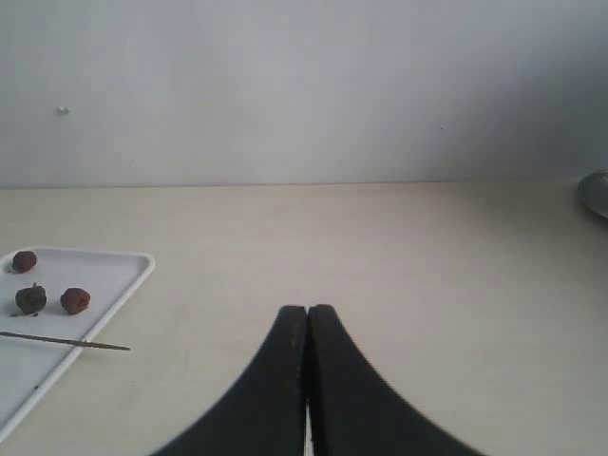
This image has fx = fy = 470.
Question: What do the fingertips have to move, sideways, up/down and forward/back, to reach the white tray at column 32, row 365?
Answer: 0.227 m to the left; 0.189 m down; 0.230 m forward

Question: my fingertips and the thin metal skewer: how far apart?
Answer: 0.410 m

